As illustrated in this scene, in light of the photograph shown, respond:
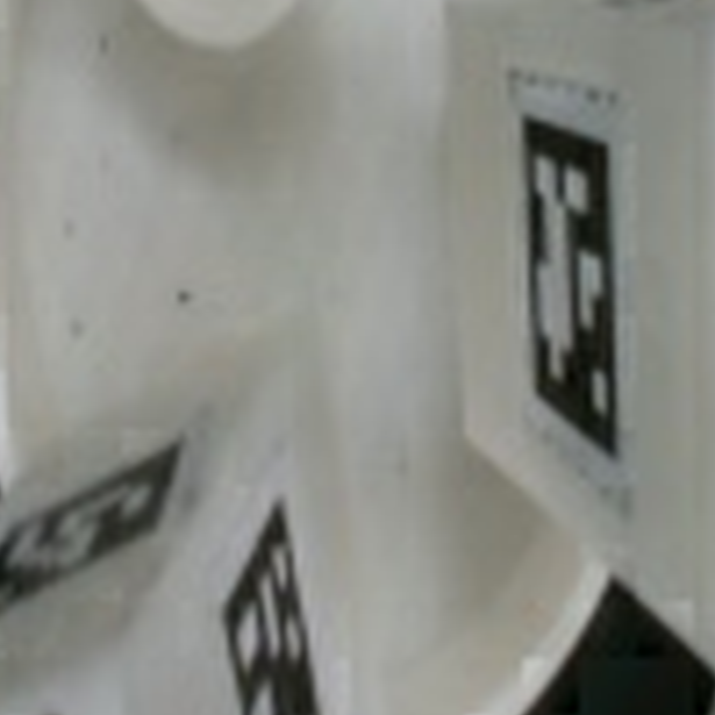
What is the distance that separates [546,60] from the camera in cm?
12.8

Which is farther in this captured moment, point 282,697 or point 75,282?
point 75,282

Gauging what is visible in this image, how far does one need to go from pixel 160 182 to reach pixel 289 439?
0.050 m

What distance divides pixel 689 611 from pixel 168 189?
0.097 m

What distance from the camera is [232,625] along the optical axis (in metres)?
0.116

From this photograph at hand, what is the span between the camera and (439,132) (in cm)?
18.0

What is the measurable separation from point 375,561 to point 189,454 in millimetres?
59

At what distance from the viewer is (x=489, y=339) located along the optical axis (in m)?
0.151

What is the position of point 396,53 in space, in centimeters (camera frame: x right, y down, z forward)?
(0.6, -2.7, 17.8)

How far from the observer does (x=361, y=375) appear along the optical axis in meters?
0.183

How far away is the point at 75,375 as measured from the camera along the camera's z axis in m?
0.179

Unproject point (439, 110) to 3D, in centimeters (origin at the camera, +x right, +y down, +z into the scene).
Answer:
(1.3, -2.2, 18.0)

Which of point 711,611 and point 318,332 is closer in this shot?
point 711,611

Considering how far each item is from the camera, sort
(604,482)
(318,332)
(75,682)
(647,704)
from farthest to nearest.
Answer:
(647,704), (318,332), (604,482), (75,682)

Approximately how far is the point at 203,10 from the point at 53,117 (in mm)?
31

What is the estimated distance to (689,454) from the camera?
106 millimetres

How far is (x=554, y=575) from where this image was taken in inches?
6.80

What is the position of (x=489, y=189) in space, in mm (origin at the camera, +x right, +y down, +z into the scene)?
(17, -12, 147)

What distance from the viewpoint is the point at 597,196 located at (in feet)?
0.391

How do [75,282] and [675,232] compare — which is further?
[75,282]

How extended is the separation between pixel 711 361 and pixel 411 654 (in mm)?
90

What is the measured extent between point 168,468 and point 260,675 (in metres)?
0.018

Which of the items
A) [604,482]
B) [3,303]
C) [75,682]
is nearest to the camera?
[75,682]
